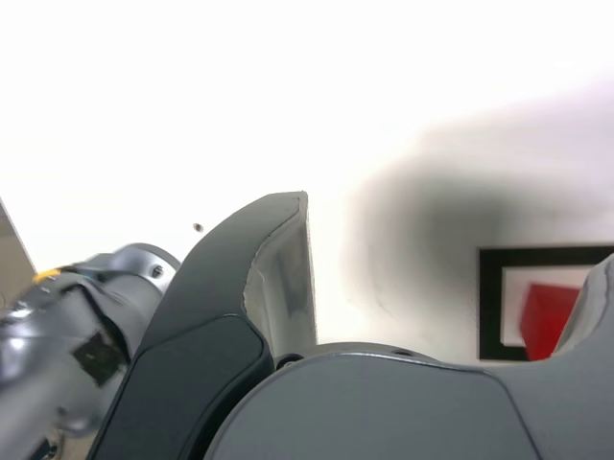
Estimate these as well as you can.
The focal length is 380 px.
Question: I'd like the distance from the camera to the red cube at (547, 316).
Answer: 0.244 metres

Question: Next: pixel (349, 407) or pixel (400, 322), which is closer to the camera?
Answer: pixel (349, 407)

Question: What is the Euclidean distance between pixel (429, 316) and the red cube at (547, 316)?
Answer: 0.088 metres

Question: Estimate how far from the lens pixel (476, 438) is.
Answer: 0.049 metres

